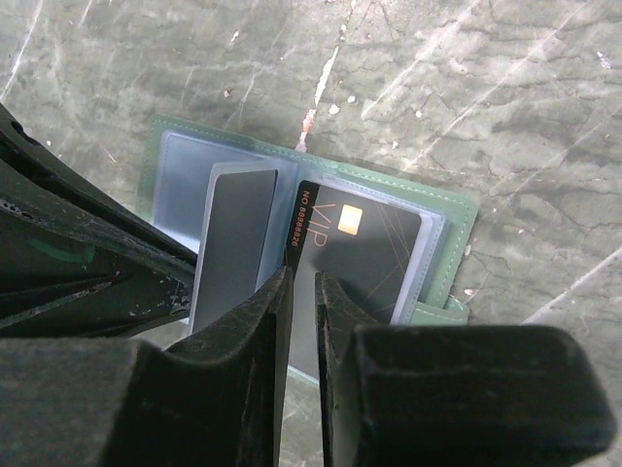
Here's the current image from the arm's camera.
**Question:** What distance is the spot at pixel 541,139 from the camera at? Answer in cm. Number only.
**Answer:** 14.1

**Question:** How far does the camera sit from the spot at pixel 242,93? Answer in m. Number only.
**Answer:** 0.178

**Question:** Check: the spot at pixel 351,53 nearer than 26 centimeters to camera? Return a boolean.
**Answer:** true

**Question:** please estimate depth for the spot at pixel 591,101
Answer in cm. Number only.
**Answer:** 13.5

